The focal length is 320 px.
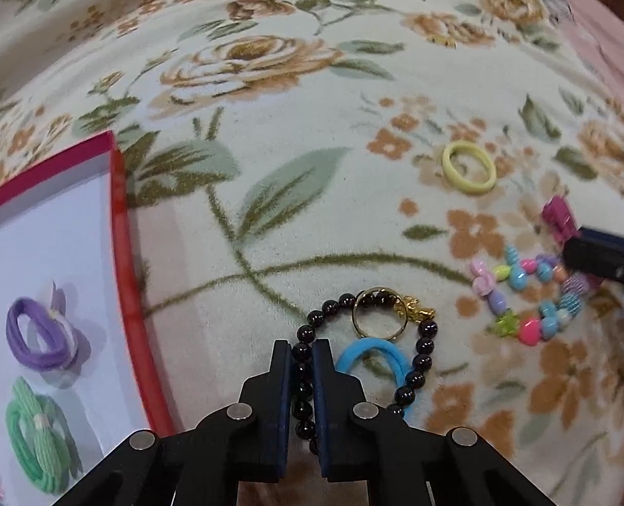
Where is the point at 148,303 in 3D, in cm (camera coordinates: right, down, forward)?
(-7.6, 2.3, 13.3)

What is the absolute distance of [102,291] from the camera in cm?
13.2

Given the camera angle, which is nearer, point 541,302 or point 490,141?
point 541,302

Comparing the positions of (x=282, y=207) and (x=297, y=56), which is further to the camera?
(x=297, y=56)

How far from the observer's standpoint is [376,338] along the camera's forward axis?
12.2 centimetres

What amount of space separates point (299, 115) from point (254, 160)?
48 mm

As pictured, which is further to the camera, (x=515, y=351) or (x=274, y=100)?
(x=274, y=100)

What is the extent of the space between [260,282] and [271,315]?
1.7cm

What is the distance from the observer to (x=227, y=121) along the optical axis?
19.1cm

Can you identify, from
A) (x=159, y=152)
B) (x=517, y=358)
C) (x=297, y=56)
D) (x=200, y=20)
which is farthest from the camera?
(x=200, y=20)

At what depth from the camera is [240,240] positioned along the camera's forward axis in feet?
0.495

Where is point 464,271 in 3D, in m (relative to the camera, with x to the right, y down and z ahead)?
(0.074, 0.008, 0.141)

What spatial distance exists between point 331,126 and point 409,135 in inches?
1.98

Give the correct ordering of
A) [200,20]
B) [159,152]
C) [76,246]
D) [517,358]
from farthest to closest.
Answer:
[200,20]
[159,152]
[76,246]
[517,358]

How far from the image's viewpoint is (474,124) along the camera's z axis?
7.75 inches

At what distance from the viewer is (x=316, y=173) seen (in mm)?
170

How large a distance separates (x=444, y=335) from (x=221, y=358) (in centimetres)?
9.3

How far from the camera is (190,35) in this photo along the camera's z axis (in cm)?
26.0

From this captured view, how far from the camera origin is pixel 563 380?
99mm

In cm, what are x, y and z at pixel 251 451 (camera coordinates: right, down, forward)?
(-1.4, 4.7, 6.4)

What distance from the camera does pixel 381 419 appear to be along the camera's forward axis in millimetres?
72

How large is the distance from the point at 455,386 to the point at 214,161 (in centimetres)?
17.1

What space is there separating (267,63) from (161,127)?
10.1cm
